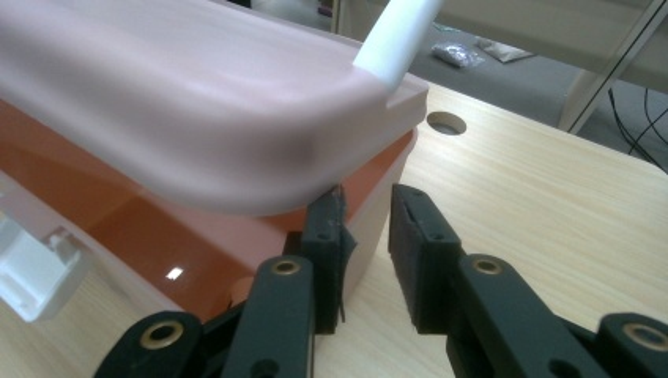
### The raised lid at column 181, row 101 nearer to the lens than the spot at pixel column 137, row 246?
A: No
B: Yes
B: Yes

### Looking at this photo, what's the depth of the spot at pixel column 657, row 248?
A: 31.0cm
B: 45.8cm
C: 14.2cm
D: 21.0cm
A: 31.0cm

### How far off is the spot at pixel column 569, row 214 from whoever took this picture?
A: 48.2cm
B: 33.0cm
B: 33.0cm

